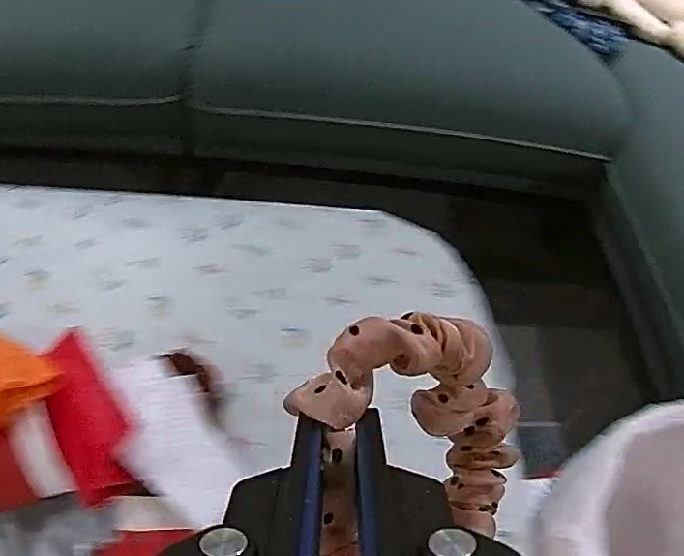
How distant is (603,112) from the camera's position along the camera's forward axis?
34.48 inches

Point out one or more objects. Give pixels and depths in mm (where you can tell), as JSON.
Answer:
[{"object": "pink dotted scrunchie", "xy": [448, 388]}, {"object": "dark green corner sofa", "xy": [192, 51], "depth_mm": 765}]

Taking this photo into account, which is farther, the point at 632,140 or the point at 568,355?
the point at 568,355

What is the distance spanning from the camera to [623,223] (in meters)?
0.857

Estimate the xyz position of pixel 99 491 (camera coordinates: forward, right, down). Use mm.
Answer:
(264, -120, 106)

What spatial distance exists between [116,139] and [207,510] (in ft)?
2.227

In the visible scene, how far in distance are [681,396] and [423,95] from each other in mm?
549

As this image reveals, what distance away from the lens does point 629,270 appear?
861mm

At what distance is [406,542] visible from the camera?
8.3 centimetres

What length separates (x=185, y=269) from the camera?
431 millimetres

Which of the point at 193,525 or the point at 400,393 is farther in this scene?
the point at 400,393

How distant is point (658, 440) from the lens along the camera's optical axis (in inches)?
15.82

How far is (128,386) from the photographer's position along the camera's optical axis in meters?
0.291

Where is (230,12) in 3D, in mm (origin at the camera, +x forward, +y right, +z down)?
(815, -165, -395)

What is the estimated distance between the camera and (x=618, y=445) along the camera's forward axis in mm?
359

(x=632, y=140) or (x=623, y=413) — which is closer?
(x=632, y=140)

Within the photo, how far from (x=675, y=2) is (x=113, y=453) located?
1346mm

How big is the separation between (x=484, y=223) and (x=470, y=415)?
1.102 meters
